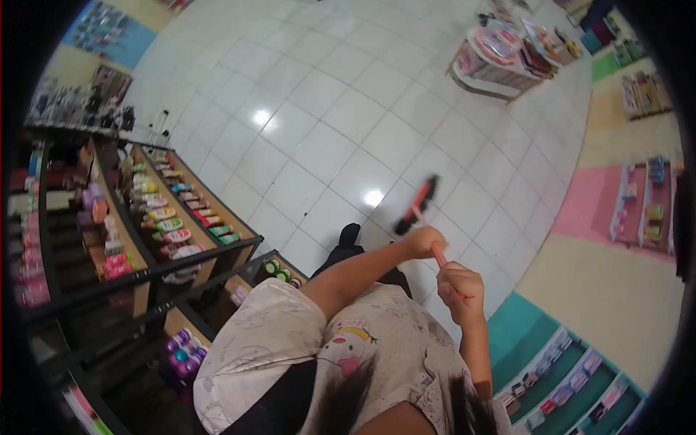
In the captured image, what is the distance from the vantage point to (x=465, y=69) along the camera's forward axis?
95.3 centimetres

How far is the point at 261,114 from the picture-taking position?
4.144 ft

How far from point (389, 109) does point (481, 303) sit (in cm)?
122.7

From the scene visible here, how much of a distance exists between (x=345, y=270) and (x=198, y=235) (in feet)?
3.27

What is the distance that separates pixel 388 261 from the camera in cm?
45.0

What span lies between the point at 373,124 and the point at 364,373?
1272 millimetres

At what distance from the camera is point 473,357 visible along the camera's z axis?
0.914ft

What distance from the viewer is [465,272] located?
280mm

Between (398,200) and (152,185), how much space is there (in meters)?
1.46

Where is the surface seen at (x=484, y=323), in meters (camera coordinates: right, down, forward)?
(0.212, 0.155, 0.280)

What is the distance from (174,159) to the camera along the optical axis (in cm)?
132.4

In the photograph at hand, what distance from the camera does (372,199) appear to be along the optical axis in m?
1.24

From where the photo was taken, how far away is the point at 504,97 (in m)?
1.04

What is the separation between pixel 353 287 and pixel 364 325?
16.6 centimetres

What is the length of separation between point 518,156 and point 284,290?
1.56m

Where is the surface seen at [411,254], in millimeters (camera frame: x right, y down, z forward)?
(135, 64, 475)

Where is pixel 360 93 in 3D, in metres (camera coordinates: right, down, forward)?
(0.065, -0.796, 1.186)

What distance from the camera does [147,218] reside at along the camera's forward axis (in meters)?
0.78
